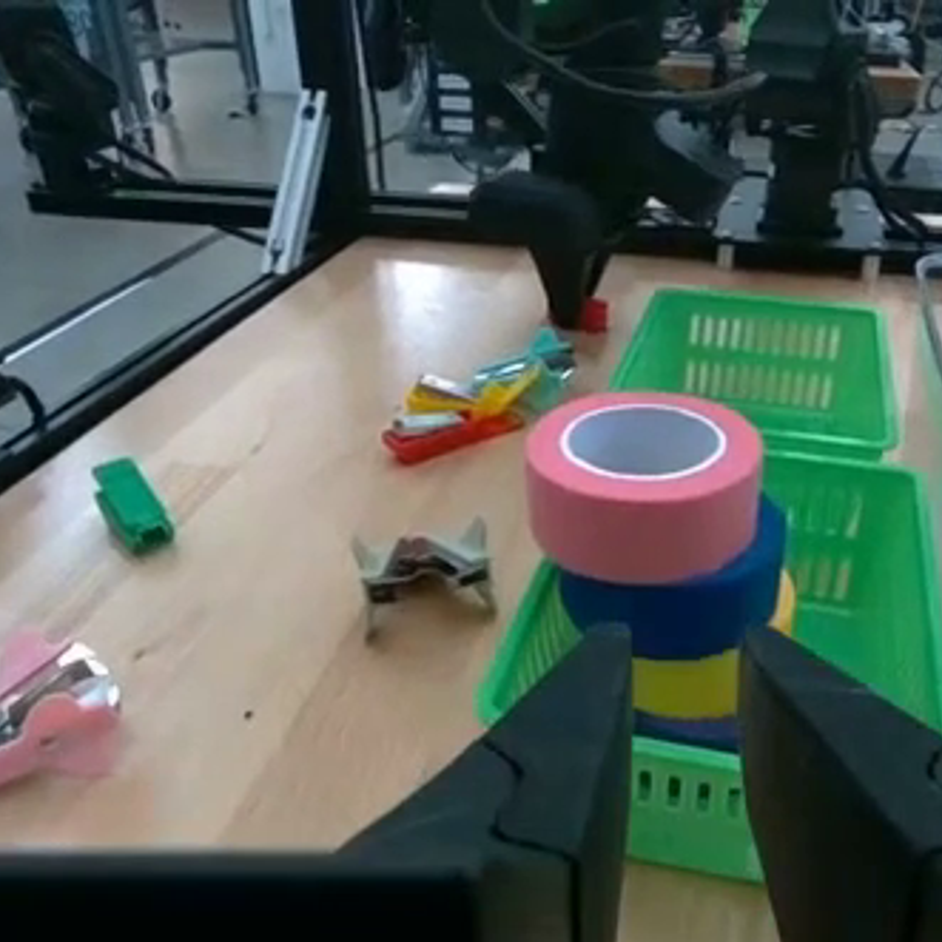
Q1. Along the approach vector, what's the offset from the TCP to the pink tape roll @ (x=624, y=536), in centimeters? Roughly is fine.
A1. That'd be 11cm.

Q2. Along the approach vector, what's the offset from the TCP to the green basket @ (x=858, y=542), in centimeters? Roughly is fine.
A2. That'd be 21cm.

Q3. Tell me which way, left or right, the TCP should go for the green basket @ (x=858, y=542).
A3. Confirmed: right.

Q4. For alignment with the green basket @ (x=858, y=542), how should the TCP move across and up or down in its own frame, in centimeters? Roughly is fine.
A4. It's 8cm to the right and 7cm down.

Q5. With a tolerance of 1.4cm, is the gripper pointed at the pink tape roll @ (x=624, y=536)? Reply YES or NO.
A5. NO

